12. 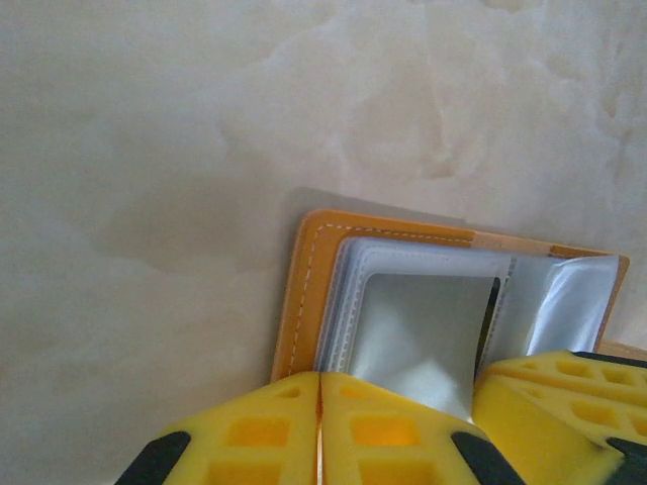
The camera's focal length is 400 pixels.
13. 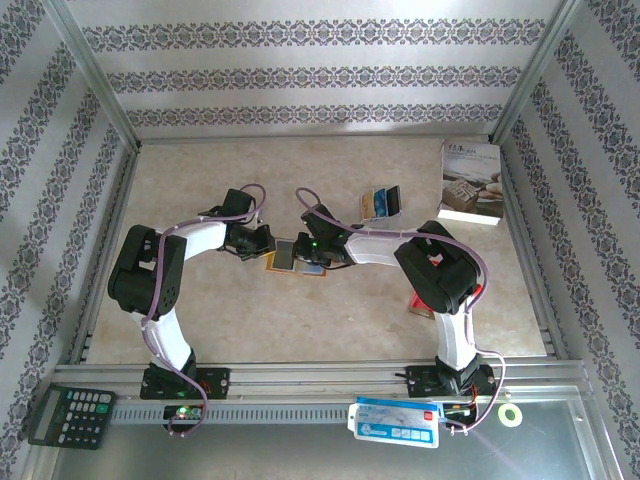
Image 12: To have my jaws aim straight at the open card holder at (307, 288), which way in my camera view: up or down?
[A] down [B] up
[B]
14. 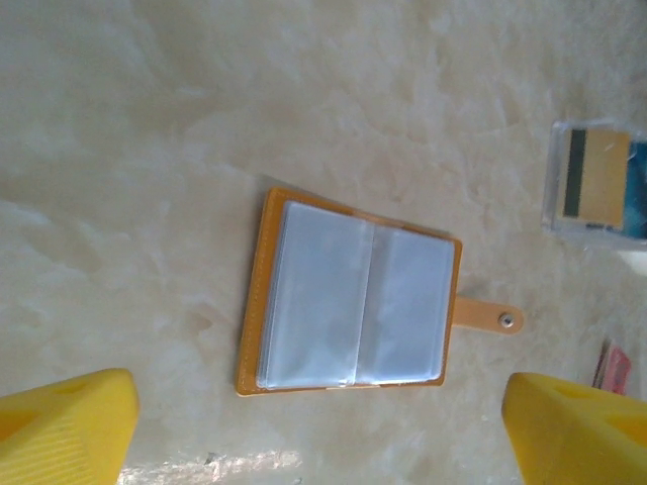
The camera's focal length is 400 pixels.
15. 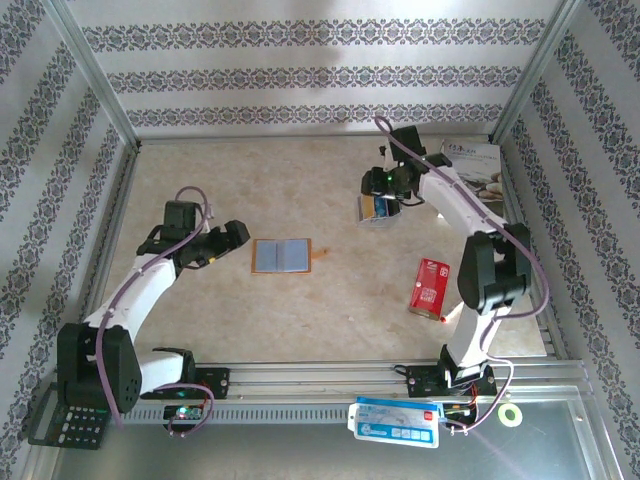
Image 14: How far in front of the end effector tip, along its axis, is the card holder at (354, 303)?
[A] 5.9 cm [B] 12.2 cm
[B]
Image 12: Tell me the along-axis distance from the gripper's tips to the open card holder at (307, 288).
0.7 cm.
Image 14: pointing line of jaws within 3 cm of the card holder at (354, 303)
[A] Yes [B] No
[B]
